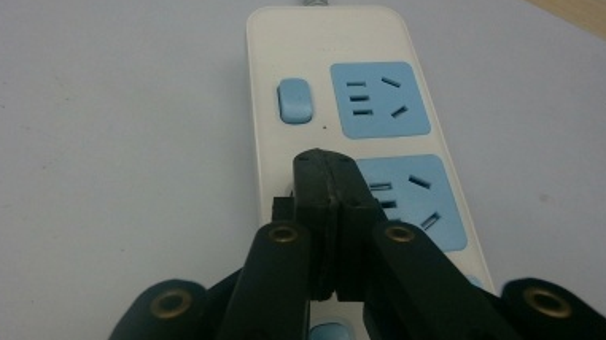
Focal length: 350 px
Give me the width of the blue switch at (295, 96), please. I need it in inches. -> 0.5 inches
